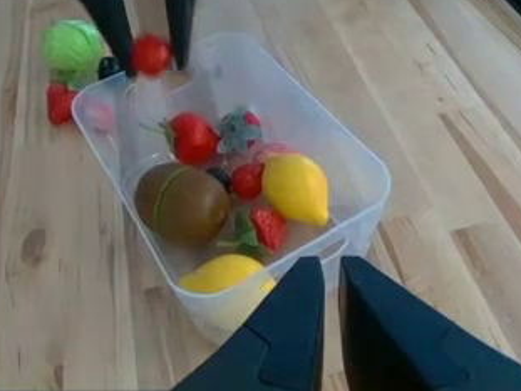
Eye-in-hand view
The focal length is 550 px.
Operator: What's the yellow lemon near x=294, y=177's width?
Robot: 3.9 centimeters
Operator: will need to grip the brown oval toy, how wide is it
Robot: 4.8 centimeters
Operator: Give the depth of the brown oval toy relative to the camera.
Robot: 35.5 centimeters
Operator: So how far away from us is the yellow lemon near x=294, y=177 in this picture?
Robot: 33.1 centimeters
